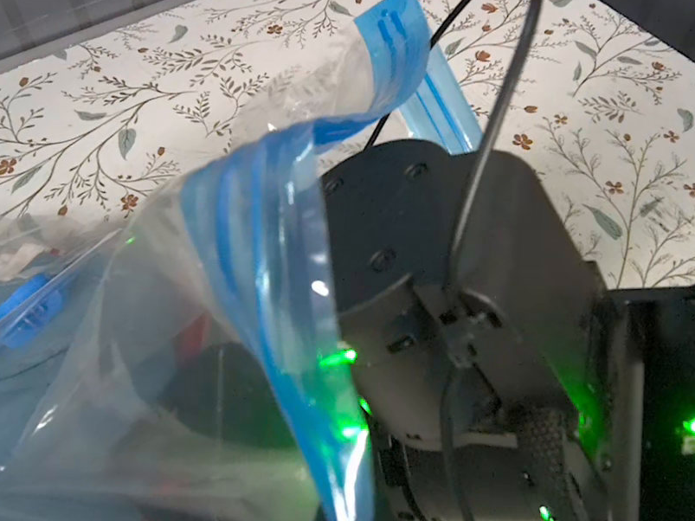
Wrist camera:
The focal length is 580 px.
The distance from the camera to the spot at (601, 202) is 45 cm.
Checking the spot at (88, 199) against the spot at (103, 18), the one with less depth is the spot at (88, 199).
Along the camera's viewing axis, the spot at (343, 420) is 9 cm out.
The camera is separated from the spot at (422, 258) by 13 cm.
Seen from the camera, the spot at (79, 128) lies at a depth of 47 cm.
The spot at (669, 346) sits 16 cm from the camera.
